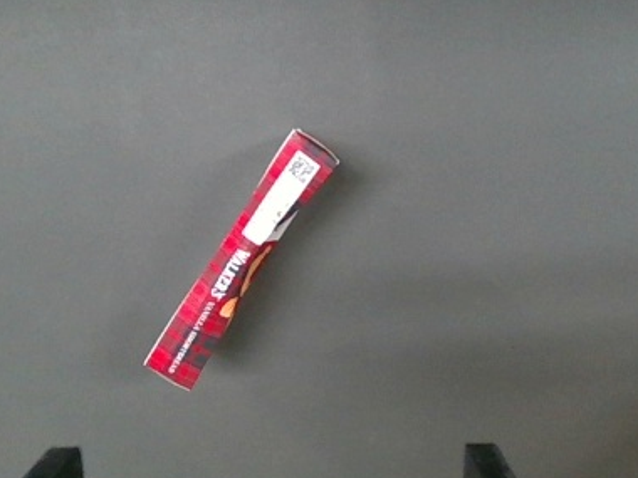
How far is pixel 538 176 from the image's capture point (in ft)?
1.837

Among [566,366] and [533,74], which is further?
[566,366]

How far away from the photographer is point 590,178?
561 millimetres

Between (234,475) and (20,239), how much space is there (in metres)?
0.287

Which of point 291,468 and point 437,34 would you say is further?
point 291,468

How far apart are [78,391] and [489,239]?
1.288ft

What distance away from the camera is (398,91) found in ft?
1.798

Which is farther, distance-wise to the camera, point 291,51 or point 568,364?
point 568,364

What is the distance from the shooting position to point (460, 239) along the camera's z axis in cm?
56.9

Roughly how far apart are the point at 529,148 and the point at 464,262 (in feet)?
0.369

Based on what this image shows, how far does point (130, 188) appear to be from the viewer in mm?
559

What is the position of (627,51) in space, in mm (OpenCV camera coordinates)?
(258, -158, 545)

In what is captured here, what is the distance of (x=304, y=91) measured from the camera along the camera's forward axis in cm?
54.8

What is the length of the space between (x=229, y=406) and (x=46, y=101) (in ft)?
1.018

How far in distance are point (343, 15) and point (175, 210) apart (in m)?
0.217

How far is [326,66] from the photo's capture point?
0.545 metres

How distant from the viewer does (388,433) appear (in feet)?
1.962

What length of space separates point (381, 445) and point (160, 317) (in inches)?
9.20

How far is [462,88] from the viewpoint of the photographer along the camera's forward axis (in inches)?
21.56

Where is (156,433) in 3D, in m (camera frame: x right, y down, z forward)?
(-0.148, 0.178, 0.594)

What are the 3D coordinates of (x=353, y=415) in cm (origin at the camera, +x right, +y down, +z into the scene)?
(3.1, 16.1, 59.5)
